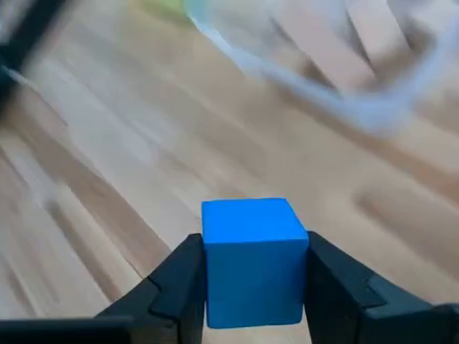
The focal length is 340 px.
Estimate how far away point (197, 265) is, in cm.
8.3
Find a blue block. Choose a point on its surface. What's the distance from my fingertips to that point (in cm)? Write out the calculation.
Where the fingertips would meet: at (249, 247), depth ≈ 10.9 cm
Blue block: at (254, 260), depth ≈ 9.2 cm
Forward = object depth - fingertip depth = 9.2 - 10.9 = -1.7 cm
Right of the fingertips ≈ 0.0 cm
Down from the fingertips ≈ 0.1 cm
Distance = √(forward² + right² + down²) = √((-1.7)² + 0.0² + 0.1²) = 1.7 cm
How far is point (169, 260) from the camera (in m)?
0.085
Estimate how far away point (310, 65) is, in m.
0.317
